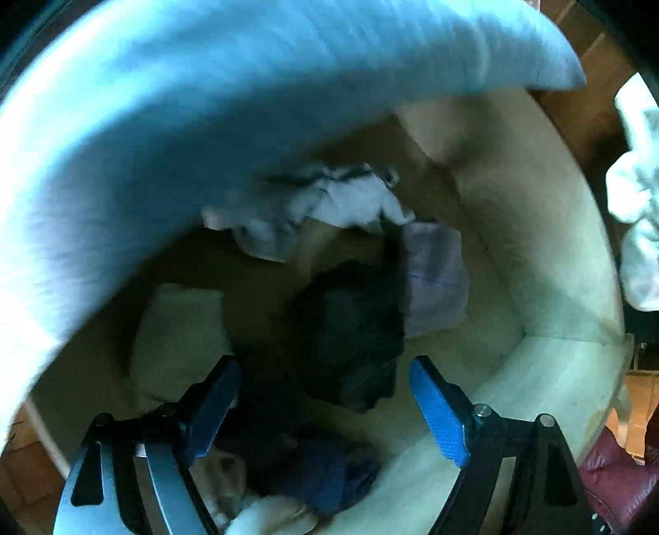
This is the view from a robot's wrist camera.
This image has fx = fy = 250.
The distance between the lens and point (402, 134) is 22 cm.
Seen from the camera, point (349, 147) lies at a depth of 21 cm.
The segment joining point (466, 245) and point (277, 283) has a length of 18 cm.
